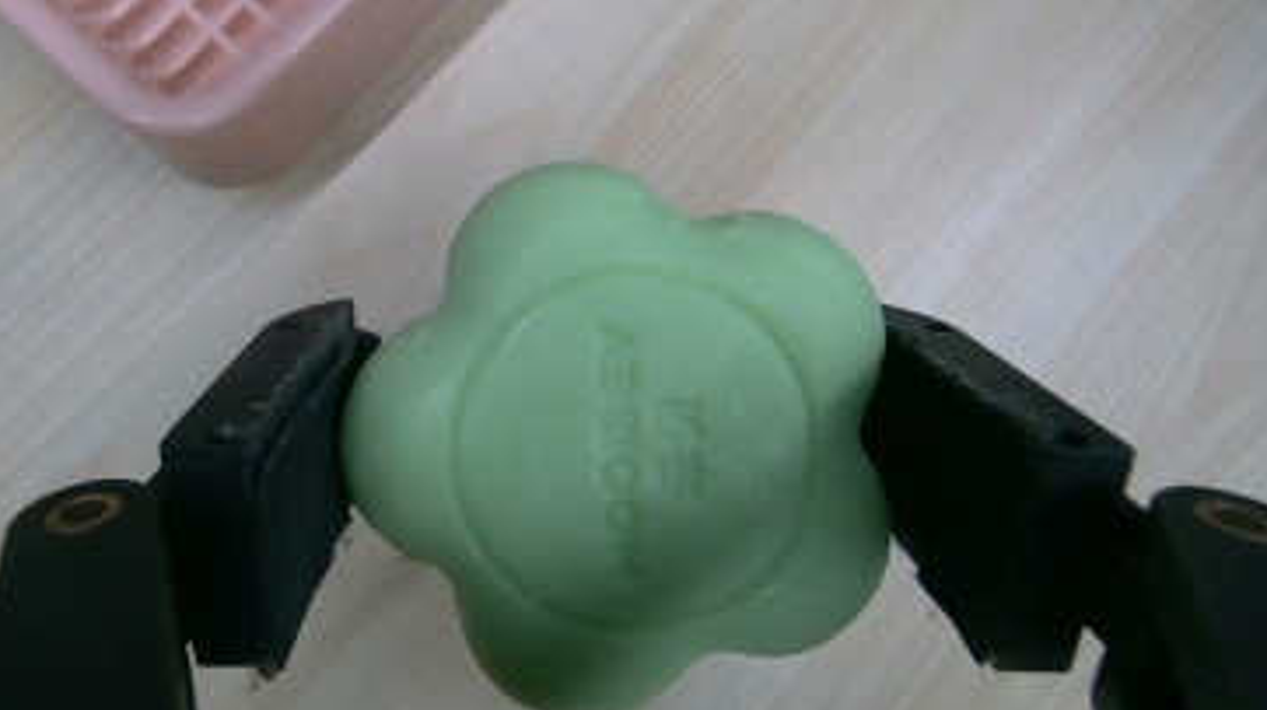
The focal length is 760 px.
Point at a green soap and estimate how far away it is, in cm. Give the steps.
Position in the image: (603, 456)
Edges: (344, 448), (854, 431)
Size in the image = √((854 − 344)² + (448 − 431)²) = 510 px
Actual size ≈ 5.5 cm
Depth = focal length × actual size ÷ size in the image = 760 × 5.5 ÷ 510 = 8.2 cm
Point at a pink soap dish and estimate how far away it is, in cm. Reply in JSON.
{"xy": [222, 1], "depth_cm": 16.4}
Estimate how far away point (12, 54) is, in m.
0.17
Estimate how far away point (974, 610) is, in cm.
7.4
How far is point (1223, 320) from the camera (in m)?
0.19
